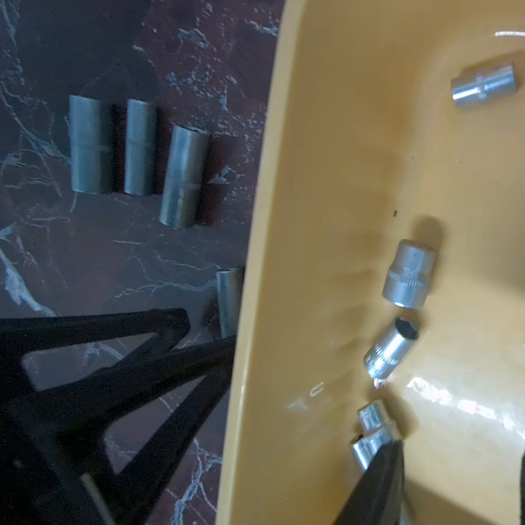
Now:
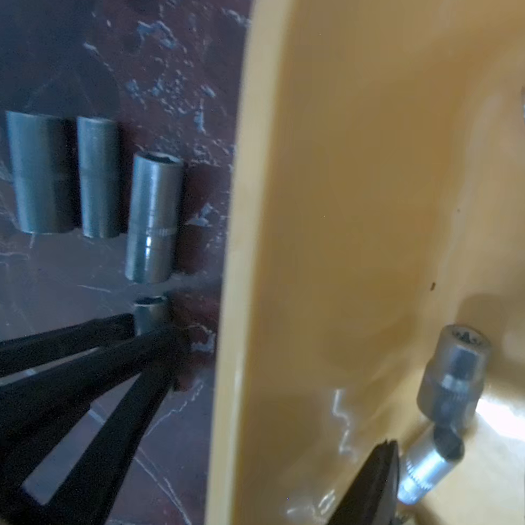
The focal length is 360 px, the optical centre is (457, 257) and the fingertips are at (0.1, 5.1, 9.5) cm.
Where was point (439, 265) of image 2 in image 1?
[399, 197]
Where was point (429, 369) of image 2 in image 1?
[391, 269]
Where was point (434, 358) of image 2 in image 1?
[394, 262]
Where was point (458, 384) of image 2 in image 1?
[414, 275]
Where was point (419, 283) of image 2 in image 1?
[384, 211]
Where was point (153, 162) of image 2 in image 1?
[188, 132]
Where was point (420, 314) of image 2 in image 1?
[385, 234]
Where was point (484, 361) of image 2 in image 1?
[431, 260]
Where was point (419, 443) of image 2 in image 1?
[385, 334]
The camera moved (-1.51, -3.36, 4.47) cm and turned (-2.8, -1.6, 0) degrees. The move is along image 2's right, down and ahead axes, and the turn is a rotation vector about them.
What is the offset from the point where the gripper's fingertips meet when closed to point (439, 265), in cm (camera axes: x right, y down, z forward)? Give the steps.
In image 1: (399, 197)
Lens distortion: small
Corrected for the turn = (399, 197) rotated by (2.8, 1.6, 0) degrees = (409, 179)
Parallax in y = 179 - 265 = -86 px
Pixels from centre = 179 - 257 = -78 px
Depth = (focal length * move down - pixels from centre * move ahead) / parallax = (360 * (-3.36) - (-78) * 4.47) / (-86) = (-1209.6 - (-348.66)) / (-86) = -860.94 / (-86) = 10.0 cm
Right of the camera = (x - centre x) * depth / focal length = (439 - 457) * 10.0 / 360 = -0.5 cm
Down from the camera = (y - centre y) * depth / focal length = (265 - 257) * 10.0 / 360 = 0.2 cm
Offset = (right, down, depth) - fingertips = (-0.5, 0.2, 10.0) - (0.1, 5.1, 9.5) = (-0.6, -4.9, 0.5) cm
Between the fingers? no
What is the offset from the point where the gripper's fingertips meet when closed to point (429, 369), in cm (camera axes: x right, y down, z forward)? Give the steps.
In image 1: (391, 269)
Lens distortion: small
Corrected for the turn = (391, 269) rotated by (2.8, 1.6, 0) degrees = (401, 251)
Parallax in y = 251 - 369 = -118 px
Pixels from centre = 251 - 257 = -6 px
Depth = (focal length * move down - pixels from centre * move ahead) / parallax = (360 * (-3.36) - (-6) * 4.47) / (-118) = (-1209.6 - (-26.82)) / (-118) = -1182.78 / (-118) = 10.0 cm
Right of the camera ≈ -0.8 cm
Down from the camera ≈ 2.9 cm
Offset = (right, down, depth) - fingertips = (-0.8, 2.9, 10.0) - (0.1, 5.1, 9.5) = (-0.9, -2.2, 0.5) cm
Between the fingers? maybe
